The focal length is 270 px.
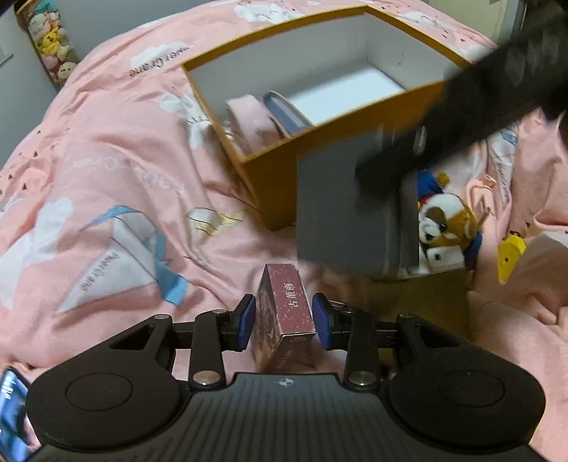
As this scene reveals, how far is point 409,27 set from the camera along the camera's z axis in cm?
24.7

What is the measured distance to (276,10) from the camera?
596 mm

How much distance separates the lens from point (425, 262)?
0.215m

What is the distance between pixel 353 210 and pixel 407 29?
12.99 inches

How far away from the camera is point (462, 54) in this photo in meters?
0.363

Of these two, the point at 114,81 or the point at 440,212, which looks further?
the point at 114,81

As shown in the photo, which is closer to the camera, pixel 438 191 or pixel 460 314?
pixel 460 314

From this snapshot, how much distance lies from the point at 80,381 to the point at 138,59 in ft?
2.268

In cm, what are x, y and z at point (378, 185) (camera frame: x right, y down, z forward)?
(4.2, -2.3, 11.1)

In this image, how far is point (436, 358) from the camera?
0.061 m

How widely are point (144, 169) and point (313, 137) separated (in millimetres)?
200

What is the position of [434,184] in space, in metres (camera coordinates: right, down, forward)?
(0.151, -0.053, 0.233)

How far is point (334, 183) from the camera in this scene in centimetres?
13.8

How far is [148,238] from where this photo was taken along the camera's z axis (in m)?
0.214

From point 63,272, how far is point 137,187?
123mm

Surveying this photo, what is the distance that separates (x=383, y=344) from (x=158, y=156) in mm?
298

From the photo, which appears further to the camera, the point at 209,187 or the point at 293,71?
the point at 293,71

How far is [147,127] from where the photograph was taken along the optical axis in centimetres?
28.3

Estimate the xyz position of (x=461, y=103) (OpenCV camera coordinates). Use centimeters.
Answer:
(5.5, -4.2, 6.2)

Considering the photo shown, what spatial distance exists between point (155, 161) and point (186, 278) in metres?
0.147

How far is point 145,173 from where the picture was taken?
10.37 inches

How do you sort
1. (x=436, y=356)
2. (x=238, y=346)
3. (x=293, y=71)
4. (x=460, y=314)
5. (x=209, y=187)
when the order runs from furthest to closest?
(x=293, y=71), (x=209, y=187), (x=460, y=314), (x=238, y=346), (x=436, y=356)

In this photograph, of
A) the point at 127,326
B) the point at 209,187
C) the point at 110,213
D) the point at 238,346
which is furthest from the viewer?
the point at 209,187
